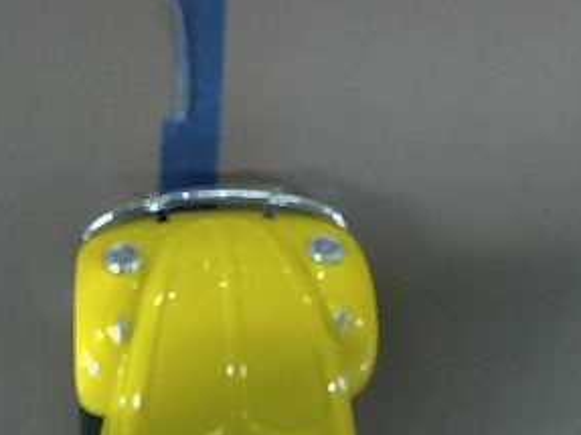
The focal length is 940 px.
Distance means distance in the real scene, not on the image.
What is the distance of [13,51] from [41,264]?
0.037 m

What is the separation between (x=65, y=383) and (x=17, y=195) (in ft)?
0.116

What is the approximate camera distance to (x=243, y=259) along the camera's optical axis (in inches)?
5.60

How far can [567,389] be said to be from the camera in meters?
0.188

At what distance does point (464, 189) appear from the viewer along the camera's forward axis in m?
0.175

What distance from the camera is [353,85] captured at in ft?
0.544

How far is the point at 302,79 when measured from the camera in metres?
0.163

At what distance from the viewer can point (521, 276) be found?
0.181 m

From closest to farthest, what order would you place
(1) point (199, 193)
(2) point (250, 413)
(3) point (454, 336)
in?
(2) point (250, 413) → (1) point (199, 193) → (3) point (454, 336)

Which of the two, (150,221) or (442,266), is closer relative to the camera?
(150,221)

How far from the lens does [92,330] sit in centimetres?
14.0

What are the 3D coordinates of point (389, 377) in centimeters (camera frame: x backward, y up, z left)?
(-18.0, -3.0, -1.8)

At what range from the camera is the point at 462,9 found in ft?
0.550

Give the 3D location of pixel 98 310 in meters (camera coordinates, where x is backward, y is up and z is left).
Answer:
(-0.140, -0.014, 0.029)

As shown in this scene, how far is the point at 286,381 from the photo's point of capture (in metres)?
0.138

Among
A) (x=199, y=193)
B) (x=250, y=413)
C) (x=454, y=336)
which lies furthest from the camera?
(x=454, y=336)

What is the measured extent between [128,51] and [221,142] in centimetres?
2.3

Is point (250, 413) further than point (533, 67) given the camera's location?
No

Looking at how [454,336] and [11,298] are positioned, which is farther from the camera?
[454,336]

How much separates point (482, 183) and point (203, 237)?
5.8 centimetres

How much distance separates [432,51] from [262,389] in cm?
6.8

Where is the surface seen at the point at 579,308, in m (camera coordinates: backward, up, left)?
(-0.185, -0.017, -0.054)

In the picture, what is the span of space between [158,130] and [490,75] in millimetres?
60
